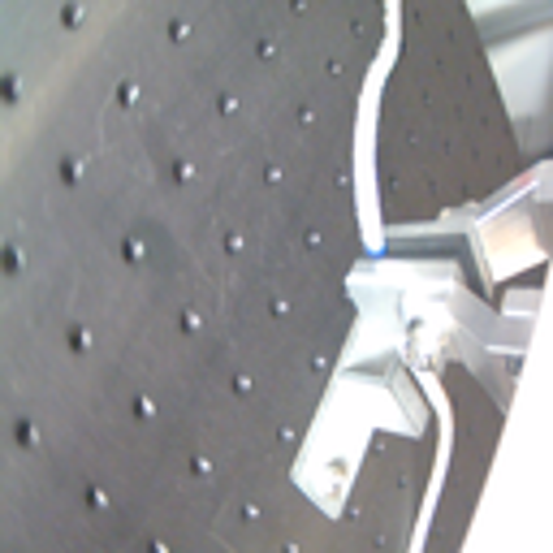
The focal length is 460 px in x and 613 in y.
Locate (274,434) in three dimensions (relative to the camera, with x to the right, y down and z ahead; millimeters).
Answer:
(0, 41, 160)

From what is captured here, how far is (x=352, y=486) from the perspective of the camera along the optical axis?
0.18 meters

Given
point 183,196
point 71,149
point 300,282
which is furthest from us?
point 300,282

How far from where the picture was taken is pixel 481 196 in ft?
0.84

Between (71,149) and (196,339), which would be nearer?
(71,149)

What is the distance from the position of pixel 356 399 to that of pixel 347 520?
0.04 metres

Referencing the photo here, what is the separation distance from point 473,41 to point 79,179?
0.803 ft

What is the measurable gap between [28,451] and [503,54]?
1062 millimetres

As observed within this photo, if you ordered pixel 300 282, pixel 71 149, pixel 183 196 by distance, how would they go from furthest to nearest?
pixel 300 282
pixel 183 196
pixel 71 149

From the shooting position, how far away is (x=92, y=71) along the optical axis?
12.1 centimetres

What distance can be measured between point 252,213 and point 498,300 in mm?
192

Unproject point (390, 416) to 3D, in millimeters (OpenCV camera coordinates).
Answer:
(46, 40, 172)

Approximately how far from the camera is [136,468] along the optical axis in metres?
0.13

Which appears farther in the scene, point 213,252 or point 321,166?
point 321,166

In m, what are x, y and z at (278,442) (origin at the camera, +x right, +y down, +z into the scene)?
(0.002, 0.044, 0.162)

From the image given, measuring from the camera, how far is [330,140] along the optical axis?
17.8cm

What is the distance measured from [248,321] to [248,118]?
0.171ft

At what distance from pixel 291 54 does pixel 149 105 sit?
0.06 metres

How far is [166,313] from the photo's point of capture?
0.14 m

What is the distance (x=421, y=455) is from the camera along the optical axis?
0.709 ft

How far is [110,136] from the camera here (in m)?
0.12

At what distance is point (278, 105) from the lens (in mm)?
162

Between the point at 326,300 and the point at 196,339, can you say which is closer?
the point at 196,339
